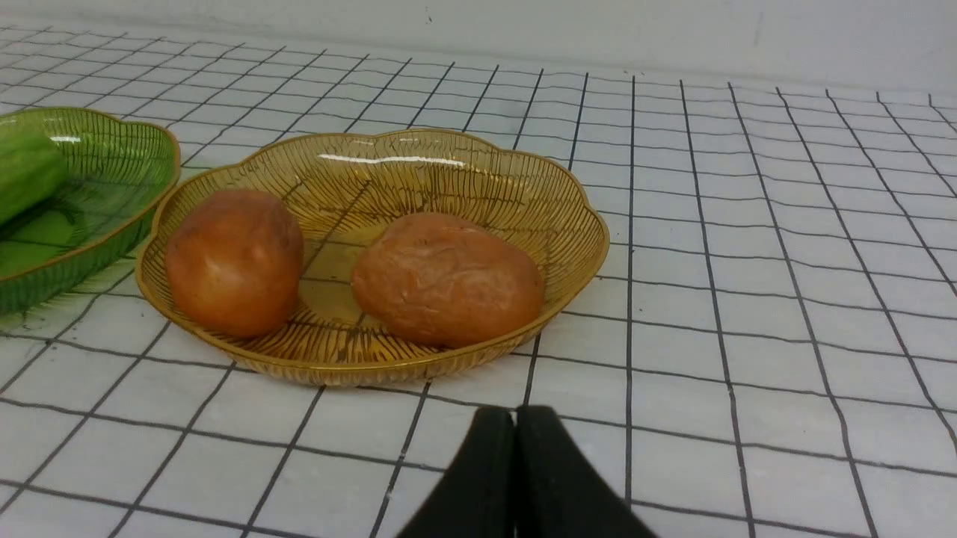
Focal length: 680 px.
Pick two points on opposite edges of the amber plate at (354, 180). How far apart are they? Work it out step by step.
Actual span ≈ 24.0 cm
Edges: (136, 269), (608, 246)
Span in the image = sqrt((608 - 136)^2 + (269 - 246)^2) = 473 px
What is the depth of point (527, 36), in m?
0.73
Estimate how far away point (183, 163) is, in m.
0.52
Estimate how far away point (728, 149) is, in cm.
56.6
